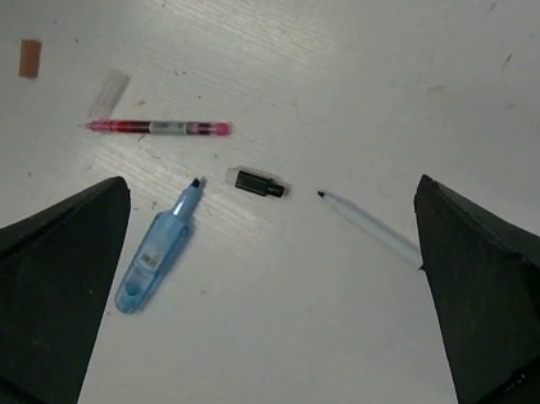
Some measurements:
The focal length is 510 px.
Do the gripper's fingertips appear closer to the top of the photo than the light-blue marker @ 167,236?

Yes

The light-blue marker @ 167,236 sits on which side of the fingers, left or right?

Left

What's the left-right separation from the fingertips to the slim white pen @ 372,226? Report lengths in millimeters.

63 mm to the right

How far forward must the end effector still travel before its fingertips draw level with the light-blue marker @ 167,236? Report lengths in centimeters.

9.3 cm

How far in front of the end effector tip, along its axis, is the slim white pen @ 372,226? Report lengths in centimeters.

8.7 cm

